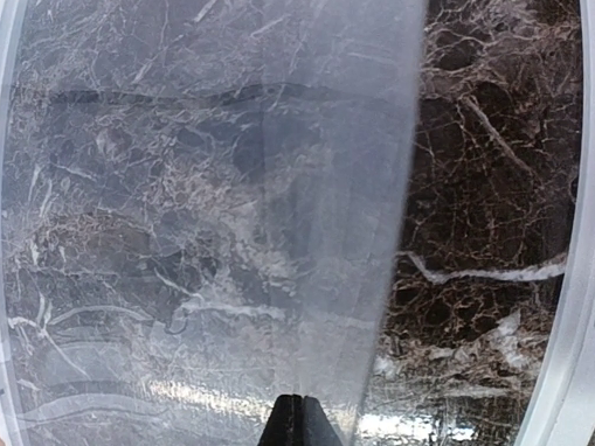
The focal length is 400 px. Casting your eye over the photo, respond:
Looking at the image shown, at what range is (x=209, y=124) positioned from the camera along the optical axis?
0.145m

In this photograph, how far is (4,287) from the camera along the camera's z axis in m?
0.219

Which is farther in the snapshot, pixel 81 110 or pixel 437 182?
pixel 81 110

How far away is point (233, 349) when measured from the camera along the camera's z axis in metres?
0.151

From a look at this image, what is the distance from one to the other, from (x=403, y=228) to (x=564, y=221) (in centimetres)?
5.1

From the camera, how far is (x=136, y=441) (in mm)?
181

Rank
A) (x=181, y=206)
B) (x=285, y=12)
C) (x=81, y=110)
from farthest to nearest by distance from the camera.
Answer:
(x=81, y=110) → (x=181, y=206) → (x=285, y=12)

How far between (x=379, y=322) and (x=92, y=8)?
0.653 feet

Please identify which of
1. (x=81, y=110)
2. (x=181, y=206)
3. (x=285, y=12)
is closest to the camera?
(x=285, y=12)

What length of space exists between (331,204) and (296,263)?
0.024m

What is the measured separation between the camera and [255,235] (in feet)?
0.467

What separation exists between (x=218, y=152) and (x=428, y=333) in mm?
98

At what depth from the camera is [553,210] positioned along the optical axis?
10.5cm

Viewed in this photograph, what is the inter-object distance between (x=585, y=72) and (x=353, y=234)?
0.304ft

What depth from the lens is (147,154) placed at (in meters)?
0.158

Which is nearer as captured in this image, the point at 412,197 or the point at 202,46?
the point at 412,197

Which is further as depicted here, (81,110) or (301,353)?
(81,110)

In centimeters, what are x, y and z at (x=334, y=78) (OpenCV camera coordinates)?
(1.2, -4.8, 12.6)

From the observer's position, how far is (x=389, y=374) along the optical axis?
12.8cm

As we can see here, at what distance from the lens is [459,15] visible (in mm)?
109

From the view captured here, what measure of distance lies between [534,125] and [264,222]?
0.095 metres

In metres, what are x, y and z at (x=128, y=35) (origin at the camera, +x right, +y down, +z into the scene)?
(-0.078, -0.085, 0.158)

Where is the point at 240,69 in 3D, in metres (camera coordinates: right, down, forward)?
(-0.021, -0.056, 0.138)
